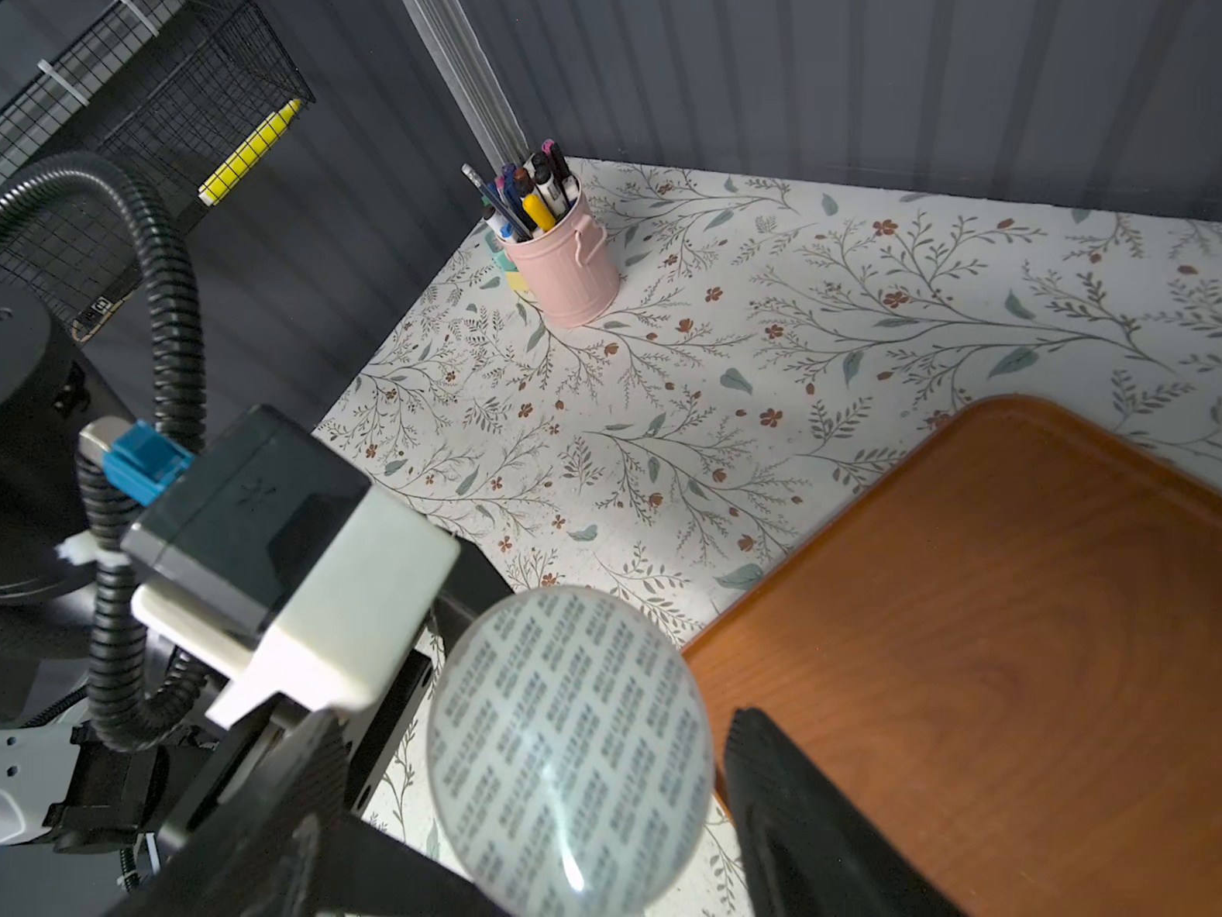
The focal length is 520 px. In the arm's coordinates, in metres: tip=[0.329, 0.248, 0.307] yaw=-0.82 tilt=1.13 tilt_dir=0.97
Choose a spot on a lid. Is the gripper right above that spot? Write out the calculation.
Lid: pixel (570, 751)
Going straight down, the gripper lands at: (556, 744)
Error right in the picture ≈ 0.002 m
Error up in the picture ≈ -0.001 m
Picture right, in the arm's axes = (cos(yaw), sin(yaw)) = (cos(-0.82), sin(-0.82)) = (0.682, -0.731)
Picture up, in the arm's axes = (-sin(yaw), cos(yaw)) = (0.731, 0.682)
Move = error right × picture right + error up × picture up = 0.002 × (0.682, -0.731) + (-0.001) × (0.731, 0.682) = (0.001, -0.002) m
Target = tip + move = (0.329, 0.248) + (0.001, -0.002) = (0.330, 0.246) m
Length of the move = √(0.001² + (-0.002)²) = 0.002 m
Lined up (within 0.02 m)? 0.002 < 0.02, so yes
